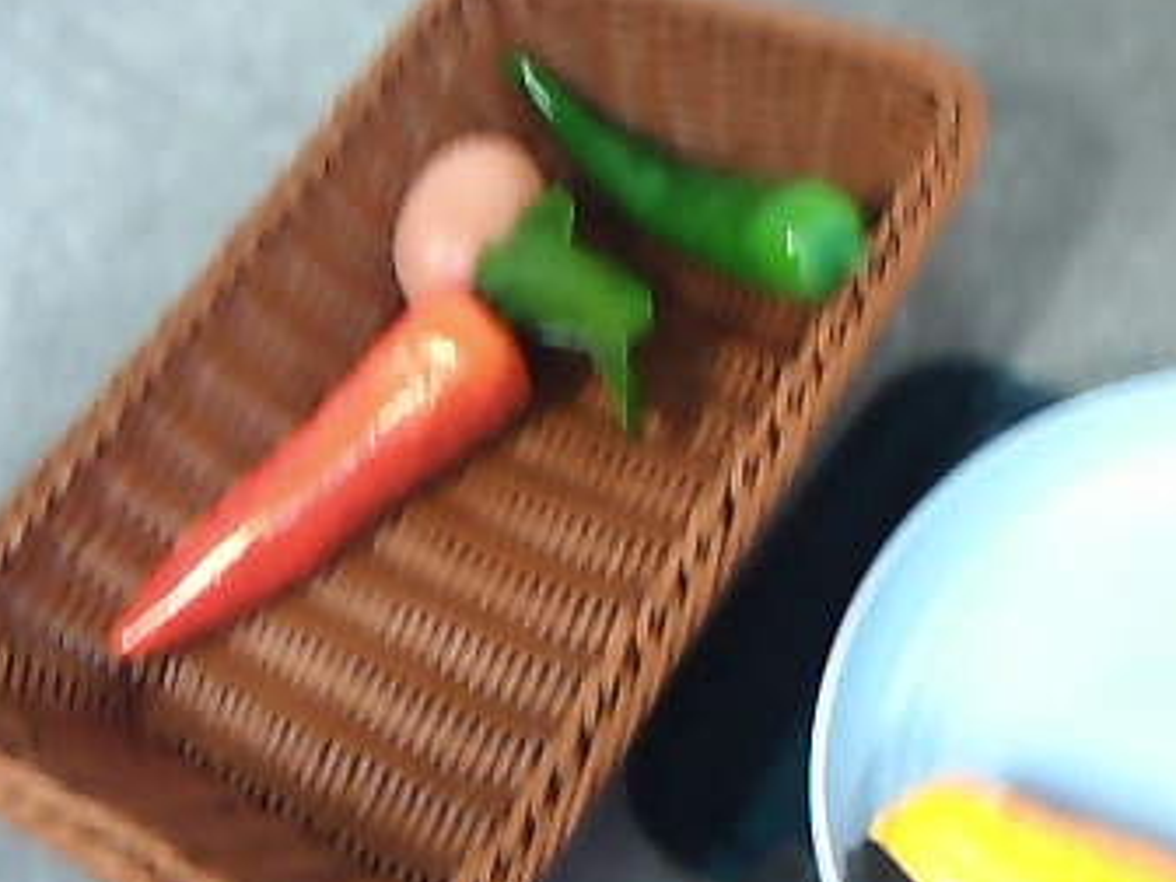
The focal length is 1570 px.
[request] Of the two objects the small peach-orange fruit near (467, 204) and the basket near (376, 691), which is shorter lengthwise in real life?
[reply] the small peach-orange fruit
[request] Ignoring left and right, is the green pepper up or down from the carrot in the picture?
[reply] up
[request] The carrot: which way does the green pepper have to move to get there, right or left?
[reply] left
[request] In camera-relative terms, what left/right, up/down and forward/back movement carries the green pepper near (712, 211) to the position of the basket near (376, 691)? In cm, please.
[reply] left 9.2 cm / down 13.4 cm / back 0.8 cm
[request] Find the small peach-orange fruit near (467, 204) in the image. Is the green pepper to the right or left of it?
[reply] right
